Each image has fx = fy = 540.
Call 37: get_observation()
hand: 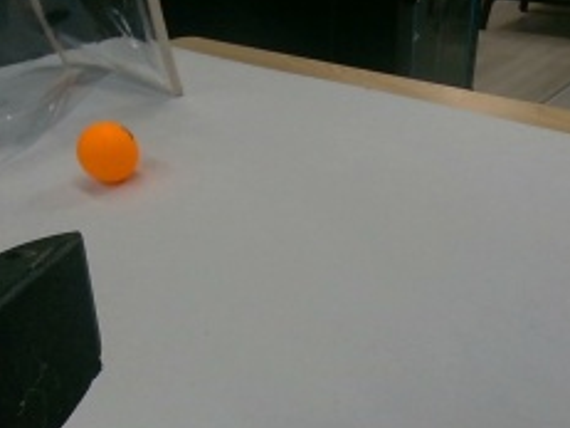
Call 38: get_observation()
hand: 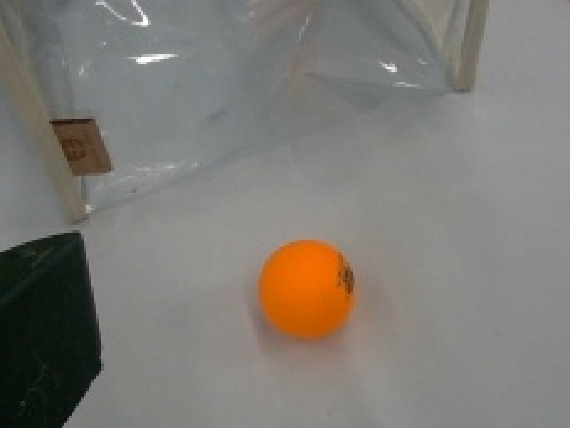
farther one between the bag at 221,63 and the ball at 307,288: the bag
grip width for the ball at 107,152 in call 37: 1.5 inches
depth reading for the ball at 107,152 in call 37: 13.9 inches
